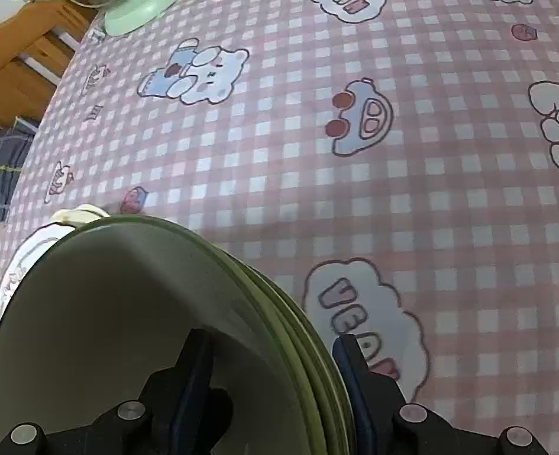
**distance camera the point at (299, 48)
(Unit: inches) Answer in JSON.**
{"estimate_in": 11.5}

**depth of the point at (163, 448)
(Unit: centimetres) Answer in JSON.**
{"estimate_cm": 6.5}

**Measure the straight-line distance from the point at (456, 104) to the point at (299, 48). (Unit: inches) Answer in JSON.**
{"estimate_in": 5.7}

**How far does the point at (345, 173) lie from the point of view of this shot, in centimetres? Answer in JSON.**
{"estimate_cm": 23.4}

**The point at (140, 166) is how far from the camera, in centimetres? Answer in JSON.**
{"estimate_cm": 31.1}

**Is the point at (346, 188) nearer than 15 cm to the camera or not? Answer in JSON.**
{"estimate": false}

